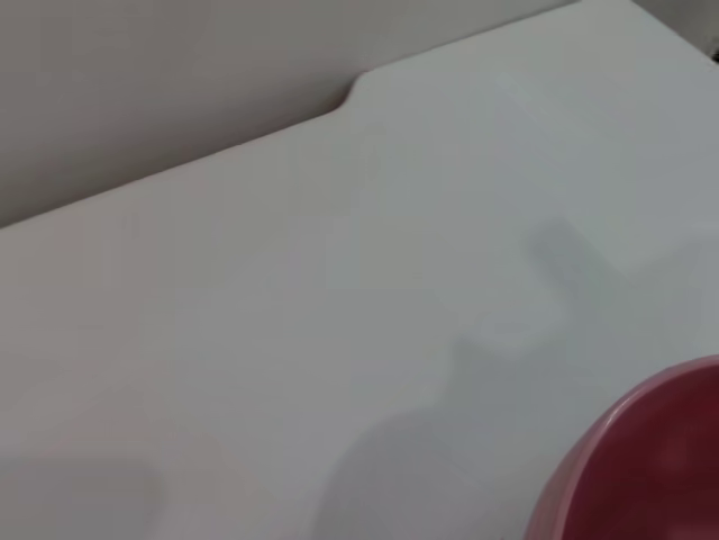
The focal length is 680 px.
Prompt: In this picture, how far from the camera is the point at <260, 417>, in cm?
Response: About 29.8 centimetres

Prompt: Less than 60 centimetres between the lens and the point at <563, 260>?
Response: Yes

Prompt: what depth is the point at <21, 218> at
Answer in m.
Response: About 0.363 metres

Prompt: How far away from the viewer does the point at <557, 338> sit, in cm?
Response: About 37.6 centimetres

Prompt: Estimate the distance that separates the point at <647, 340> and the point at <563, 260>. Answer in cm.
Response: About 6.5 centimetres

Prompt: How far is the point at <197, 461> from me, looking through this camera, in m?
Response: About 0.279 metres

